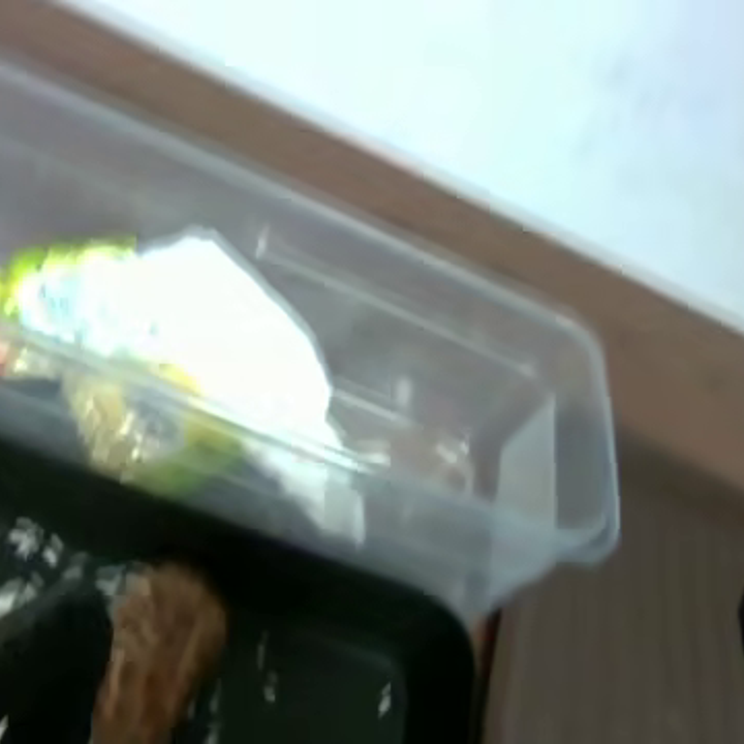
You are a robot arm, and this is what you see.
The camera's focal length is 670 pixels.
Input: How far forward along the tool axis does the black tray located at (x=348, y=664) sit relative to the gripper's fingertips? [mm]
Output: about 119 mm
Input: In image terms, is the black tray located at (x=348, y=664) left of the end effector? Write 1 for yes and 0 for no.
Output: 1
